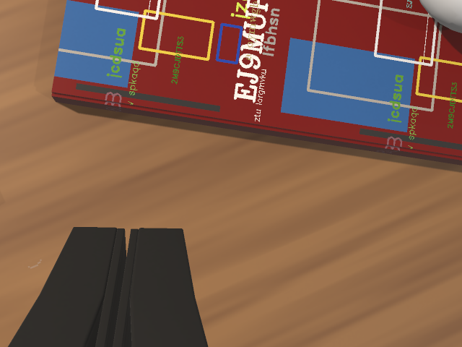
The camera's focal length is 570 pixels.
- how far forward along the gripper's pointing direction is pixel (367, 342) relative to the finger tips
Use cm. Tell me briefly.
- Something like 4.6 centimetres.
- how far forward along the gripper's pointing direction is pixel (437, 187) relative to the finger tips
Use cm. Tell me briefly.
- Something like 7.6 centimetres.
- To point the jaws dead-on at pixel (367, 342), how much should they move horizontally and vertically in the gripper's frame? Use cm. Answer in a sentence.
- I'd say 6.5 centimetres right and 6.8 centimetres down.
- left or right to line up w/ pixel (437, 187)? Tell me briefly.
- Right, that's it.
